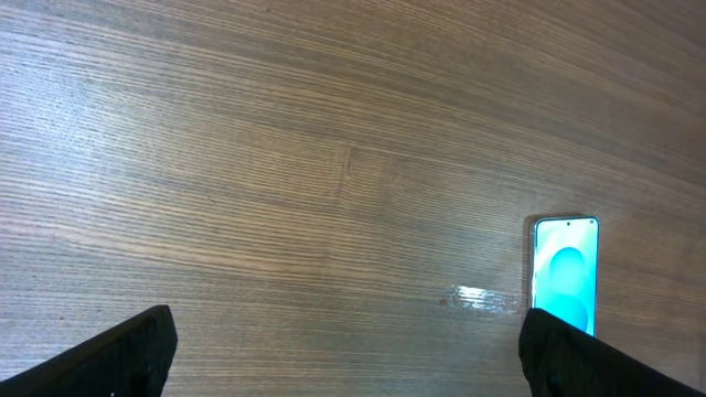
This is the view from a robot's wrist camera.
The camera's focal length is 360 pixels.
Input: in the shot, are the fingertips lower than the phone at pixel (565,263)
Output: yes
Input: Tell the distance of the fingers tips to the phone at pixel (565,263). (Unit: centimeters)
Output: 28.3 centimeters
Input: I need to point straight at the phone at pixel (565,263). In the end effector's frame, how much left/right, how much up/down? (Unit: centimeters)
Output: right by 18.4 centimeters and down by 11.3 centimeters
